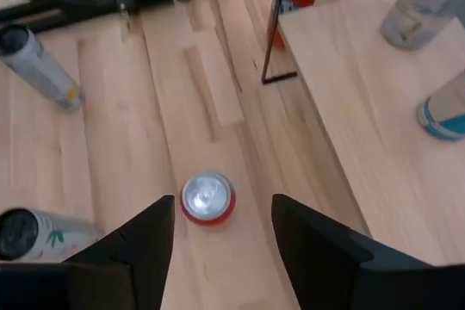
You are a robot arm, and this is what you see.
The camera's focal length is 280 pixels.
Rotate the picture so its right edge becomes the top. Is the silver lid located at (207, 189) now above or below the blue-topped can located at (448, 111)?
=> below
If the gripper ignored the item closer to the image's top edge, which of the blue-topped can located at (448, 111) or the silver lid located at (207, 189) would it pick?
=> the silver lid
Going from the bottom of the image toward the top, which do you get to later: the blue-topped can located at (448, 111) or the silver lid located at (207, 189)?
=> the blue-topped can
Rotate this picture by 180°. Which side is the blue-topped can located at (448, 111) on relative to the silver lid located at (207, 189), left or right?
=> left
